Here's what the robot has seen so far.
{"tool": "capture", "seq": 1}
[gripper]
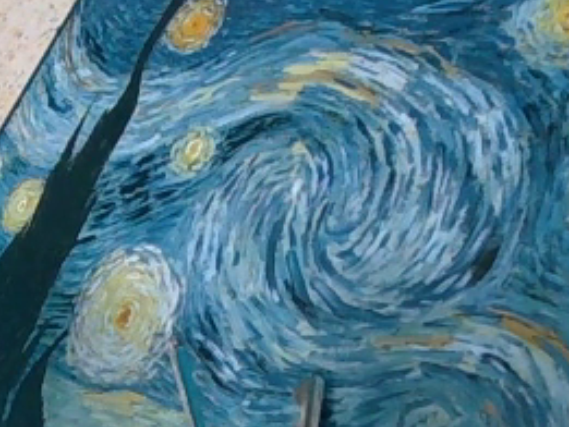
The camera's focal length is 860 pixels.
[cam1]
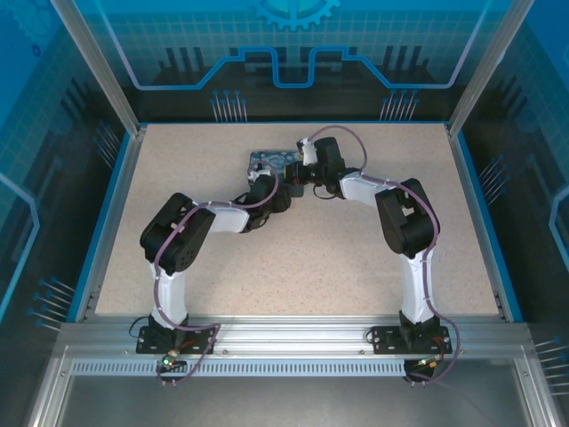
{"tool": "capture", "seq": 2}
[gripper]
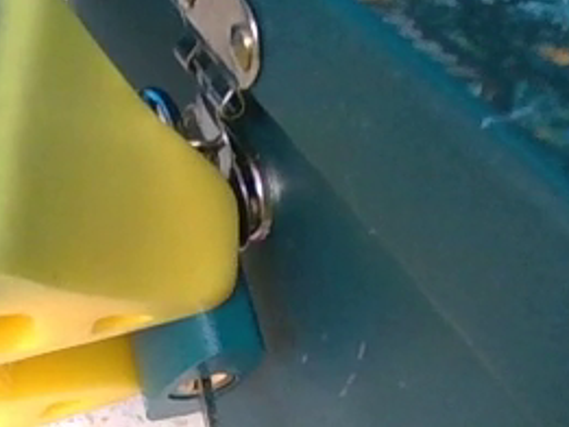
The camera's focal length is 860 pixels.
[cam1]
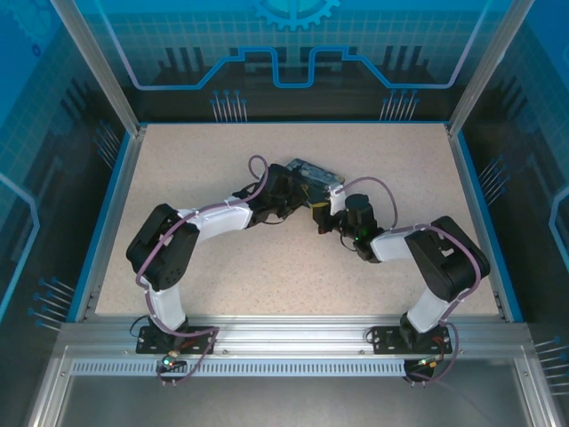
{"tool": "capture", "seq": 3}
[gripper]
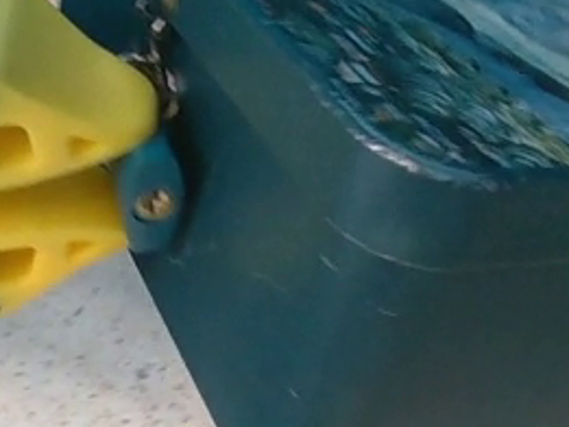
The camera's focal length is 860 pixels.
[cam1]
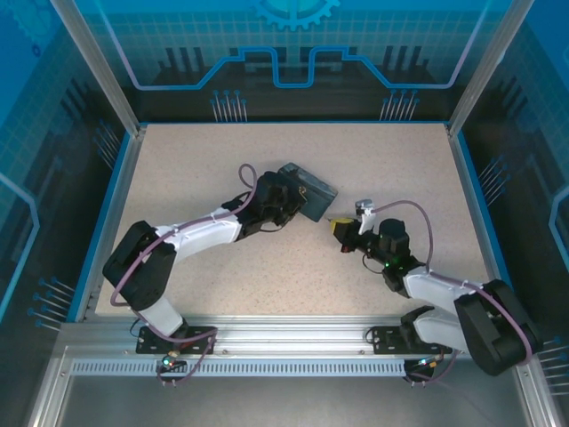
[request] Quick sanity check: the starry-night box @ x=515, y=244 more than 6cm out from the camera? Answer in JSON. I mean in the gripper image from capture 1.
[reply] {"answer": true}
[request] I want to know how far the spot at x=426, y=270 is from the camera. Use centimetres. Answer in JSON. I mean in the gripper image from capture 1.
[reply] {"answer_cm": 10.7}
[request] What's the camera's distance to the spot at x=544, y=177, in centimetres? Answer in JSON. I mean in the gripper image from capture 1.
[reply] {"answer_cm": 10.5}
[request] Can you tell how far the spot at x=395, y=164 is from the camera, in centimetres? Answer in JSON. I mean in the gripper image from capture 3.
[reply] {"answer_cm": 11.5}
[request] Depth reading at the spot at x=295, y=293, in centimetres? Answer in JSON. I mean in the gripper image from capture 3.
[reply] {"answer_cm": 13.9}
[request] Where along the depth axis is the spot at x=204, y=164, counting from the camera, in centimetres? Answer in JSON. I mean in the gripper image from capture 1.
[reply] {"answer_cm": 13.4}
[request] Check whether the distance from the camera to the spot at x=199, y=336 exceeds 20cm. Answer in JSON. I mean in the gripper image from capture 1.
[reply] {"answer": false}
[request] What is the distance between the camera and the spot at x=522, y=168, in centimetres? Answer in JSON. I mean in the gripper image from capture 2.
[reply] {"answer_cm": 6.2}
